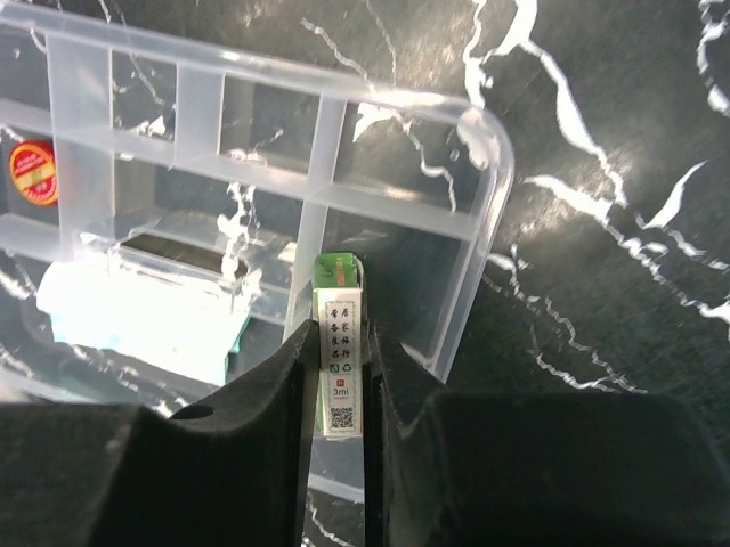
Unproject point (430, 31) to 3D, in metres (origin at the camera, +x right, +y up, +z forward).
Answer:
(0.020, 0.077, 0.139)

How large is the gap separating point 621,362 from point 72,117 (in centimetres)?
23.0

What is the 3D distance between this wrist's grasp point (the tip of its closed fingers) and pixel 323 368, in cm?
1.5

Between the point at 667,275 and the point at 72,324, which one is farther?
the point at 72,324

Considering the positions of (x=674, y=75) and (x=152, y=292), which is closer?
(x=674, y=75)

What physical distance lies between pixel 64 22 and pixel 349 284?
0.14 metres

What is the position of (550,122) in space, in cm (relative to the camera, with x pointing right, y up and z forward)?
(5.9, 4.9, 14.2)

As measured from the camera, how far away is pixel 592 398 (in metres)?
0.03

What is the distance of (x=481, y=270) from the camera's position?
0.536ft

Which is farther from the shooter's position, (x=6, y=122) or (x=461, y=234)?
(x=6, y=122)

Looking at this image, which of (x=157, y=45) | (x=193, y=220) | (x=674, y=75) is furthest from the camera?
(x=193, y=220)

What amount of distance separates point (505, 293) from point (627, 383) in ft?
0.19

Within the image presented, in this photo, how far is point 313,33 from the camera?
147mm

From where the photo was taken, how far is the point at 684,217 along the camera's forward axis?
143 millimetres

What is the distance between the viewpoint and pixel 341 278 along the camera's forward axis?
0.489 ft

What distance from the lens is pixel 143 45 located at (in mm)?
160

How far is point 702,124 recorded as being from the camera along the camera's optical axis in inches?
5.25

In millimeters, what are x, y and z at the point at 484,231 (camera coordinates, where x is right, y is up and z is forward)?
(42, 16, 158)

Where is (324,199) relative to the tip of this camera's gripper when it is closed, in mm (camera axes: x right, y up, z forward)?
(-7, 45, 17)

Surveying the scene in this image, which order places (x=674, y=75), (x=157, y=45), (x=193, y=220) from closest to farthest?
(x=674, y=75), (x=157, y=45), (x=193, y=220)

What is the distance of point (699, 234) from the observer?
0.14 m

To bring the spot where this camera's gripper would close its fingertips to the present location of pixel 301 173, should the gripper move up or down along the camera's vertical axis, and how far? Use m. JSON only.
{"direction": "up", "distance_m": 0.055}

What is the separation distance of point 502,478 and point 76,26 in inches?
8.04

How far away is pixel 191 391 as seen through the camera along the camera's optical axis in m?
0.21

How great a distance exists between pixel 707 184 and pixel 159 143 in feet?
0.62

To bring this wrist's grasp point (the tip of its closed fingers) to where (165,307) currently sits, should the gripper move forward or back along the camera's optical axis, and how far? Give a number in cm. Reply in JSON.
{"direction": "forward", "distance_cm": 3.3}

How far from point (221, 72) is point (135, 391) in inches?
6.20
